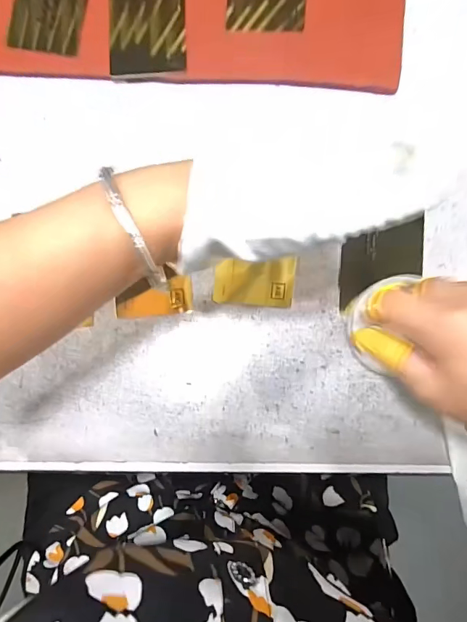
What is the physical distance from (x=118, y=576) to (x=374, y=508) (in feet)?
1.023

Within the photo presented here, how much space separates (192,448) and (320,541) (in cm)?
16.9

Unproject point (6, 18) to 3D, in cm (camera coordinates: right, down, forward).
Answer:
(-16.3, -20.6, 32.2)

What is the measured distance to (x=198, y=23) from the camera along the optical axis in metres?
0.320

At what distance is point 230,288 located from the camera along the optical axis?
0.337 m

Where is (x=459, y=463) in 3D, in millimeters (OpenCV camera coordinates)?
(142, 98, 274)

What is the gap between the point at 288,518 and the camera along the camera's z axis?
0.359 metres

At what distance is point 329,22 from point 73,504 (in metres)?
0.451

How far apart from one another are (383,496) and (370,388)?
9.00 inches

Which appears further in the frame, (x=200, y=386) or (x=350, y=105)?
(x=350, y=105)

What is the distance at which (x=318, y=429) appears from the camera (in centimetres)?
28.2

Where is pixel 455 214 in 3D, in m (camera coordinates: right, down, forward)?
(0.146, -0.061, 0.312)

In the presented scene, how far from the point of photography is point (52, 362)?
0.284m

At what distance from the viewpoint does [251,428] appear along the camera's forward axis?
28.1cm

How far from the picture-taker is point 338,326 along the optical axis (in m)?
0.296

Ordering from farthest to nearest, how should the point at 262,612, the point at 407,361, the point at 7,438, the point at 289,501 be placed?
the point at 289,501
the point at 7,438
the point at 407,361
the point at 262,612

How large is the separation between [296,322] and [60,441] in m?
0.180

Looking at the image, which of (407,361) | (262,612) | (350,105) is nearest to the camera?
(262,612)

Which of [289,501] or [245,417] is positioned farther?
[289,501]

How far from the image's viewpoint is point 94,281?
178 millimetres

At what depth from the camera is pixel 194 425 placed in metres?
0.280

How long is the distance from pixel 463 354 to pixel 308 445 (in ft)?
0.366
